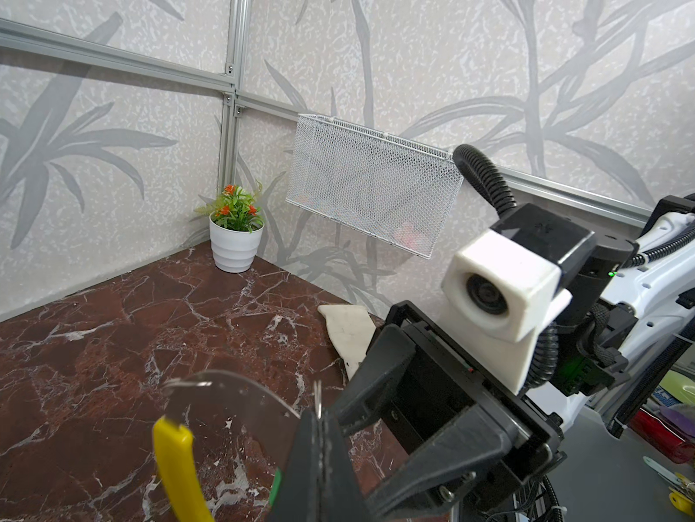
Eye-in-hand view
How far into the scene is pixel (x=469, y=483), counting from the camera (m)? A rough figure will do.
0.15
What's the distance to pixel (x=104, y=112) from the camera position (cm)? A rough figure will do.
49
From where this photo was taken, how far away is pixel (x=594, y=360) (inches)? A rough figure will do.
9
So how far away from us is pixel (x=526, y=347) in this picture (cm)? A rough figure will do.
14
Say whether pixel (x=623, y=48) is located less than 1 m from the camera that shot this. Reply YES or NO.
YES.
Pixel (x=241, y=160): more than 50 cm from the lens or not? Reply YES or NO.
YES.
